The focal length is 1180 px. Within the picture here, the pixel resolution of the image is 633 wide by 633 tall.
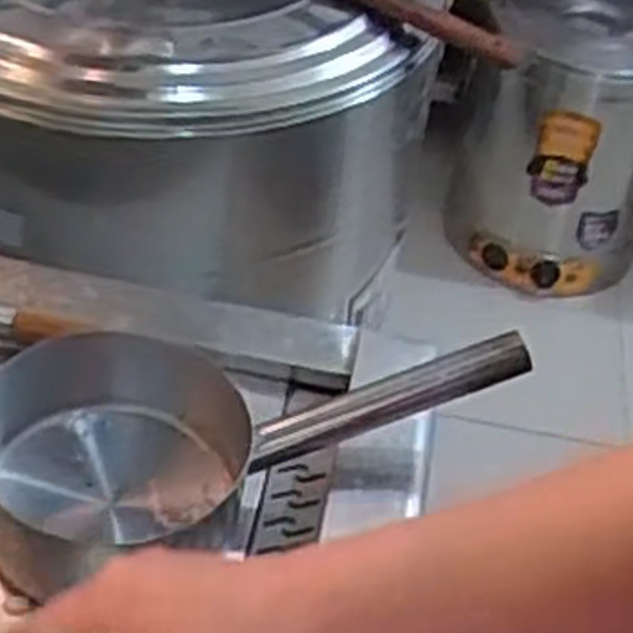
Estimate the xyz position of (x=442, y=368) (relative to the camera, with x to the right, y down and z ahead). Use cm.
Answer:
(8.5, 3.5, 81.0)

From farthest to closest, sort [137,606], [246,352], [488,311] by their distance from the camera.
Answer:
[488,311] → [246,352] → [137,606]

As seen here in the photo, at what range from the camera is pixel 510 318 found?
6.316 feet

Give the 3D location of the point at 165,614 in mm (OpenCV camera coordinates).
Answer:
(-59, 115, 471)

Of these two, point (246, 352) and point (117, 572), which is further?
point (246, 352)

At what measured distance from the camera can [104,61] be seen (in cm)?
98.7

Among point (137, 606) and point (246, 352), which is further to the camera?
point (246, 352)

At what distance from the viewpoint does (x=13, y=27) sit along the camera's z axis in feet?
3.272

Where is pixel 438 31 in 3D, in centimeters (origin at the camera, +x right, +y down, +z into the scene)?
(11.7, -27.2, 111.6)

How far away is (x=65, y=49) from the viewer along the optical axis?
0.995 meters

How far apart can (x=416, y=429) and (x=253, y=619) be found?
0.379m

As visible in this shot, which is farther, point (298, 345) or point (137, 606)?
point (298, 345)

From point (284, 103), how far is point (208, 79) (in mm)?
68

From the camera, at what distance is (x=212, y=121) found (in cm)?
98.9

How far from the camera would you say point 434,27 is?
1.115m

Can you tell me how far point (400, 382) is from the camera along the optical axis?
0.812 m

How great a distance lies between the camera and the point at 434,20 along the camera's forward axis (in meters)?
1.117

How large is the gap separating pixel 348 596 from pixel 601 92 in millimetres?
1438

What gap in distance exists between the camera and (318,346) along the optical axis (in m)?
0.925

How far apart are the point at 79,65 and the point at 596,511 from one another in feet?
2.133

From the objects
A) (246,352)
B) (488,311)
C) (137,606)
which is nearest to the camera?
(137,606)

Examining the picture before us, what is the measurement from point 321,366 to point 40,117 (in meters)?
0.308

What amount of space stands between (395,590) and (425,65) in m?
0.716
